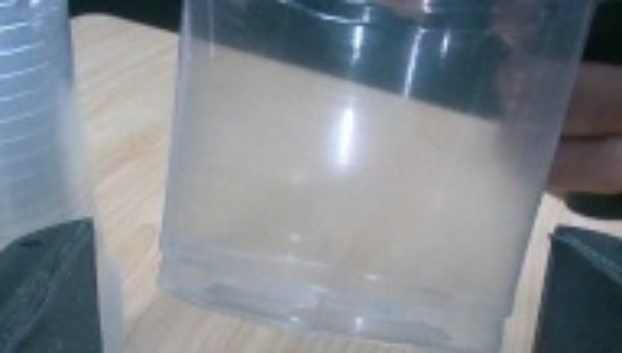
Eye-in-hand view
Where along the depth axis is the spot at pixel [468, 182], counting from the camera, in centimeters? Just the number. 9.8
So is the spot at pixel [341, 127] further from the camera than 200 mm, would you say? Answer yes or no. no
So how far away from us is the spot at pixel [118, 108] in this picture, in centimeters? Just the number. 52.1
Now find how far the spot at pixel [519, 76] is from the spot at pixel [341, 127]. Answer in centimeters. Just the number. 2.4
